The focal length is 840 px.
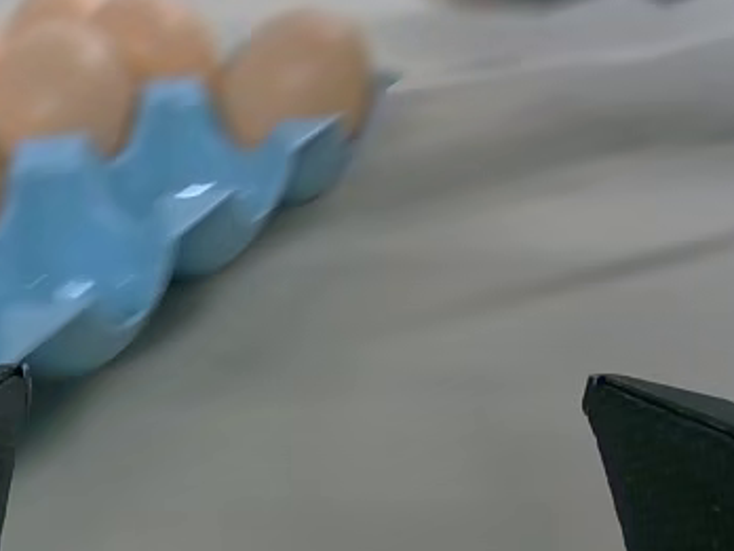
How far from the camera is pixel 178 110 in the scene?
0.729 ft

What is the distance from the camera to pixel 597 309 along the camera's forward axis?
21.1 cm

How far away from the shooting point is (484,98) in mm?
313

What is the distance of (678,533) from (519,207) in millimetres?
175

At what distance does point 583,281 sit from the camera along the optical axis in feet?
0.726

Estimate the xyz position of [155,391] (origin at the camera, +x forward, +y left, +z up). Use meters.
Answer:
(0.188, 0.049, -0.027)

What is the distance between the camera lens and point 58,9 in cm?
24.9

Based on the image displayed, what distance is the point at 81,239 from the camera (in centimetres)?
18.3

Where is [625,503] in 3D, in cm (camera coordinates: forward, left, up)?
(9.6, -2.9, -2.6)

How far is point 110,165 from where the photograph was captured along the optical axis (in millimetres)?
204

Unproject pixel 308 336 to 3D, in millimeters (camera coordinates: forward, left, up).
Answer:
(204, 14, -15)

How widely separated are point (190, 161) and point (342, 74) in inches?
2.17

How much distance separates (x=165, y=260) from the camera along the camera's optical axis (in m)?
0.193

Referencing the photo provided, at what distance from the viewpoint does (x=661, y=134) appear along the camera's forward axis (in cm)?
28.7

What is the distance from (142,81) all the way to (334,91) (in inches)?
2.17

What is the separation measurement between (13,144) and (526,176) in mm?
152

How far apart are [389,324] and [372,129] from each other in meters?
0.110
